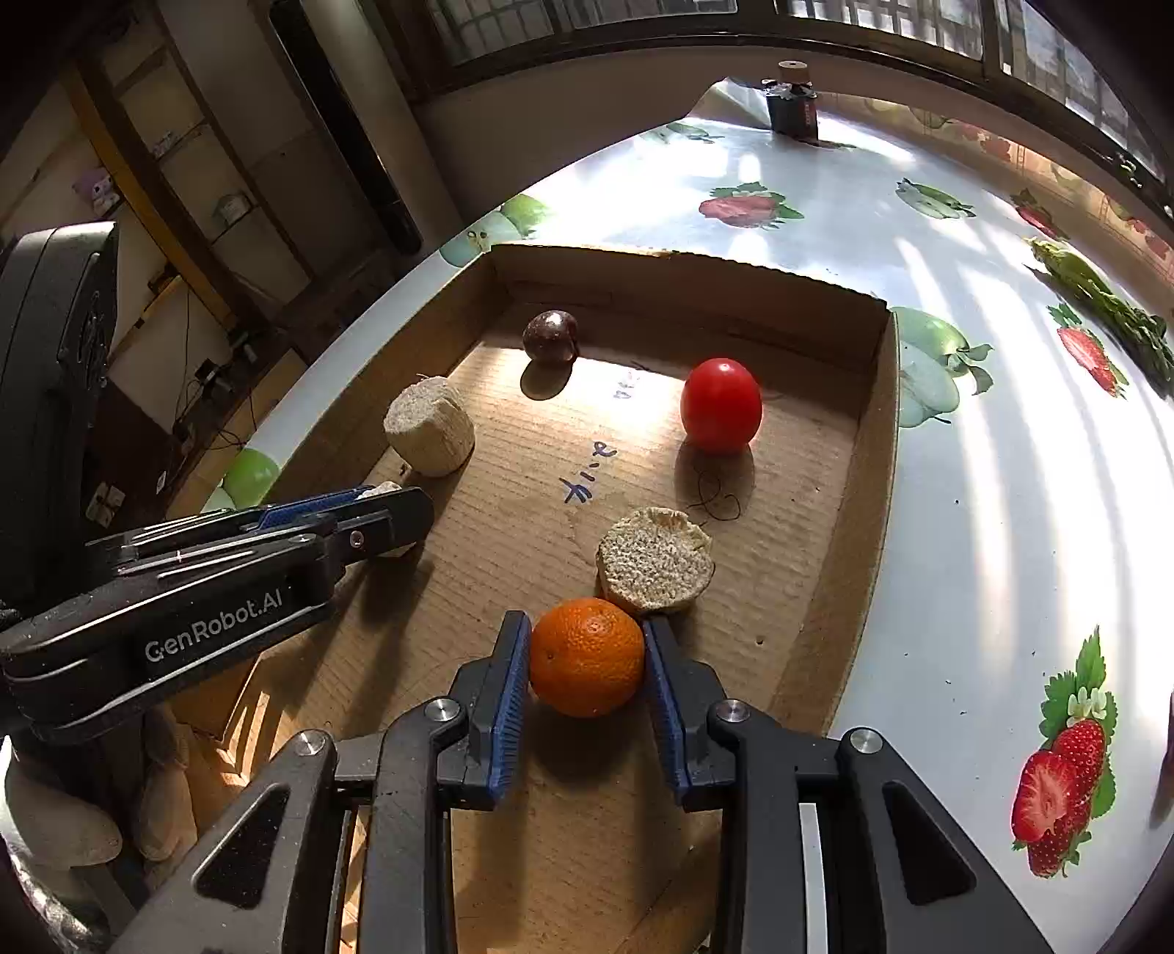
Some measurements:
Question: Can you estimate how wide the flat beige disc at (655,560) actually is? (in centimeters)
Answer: ~3.1 centimeters.

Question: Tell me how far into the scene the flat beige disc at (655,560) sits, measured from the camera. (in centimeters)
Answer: ~11.7 centimeters.

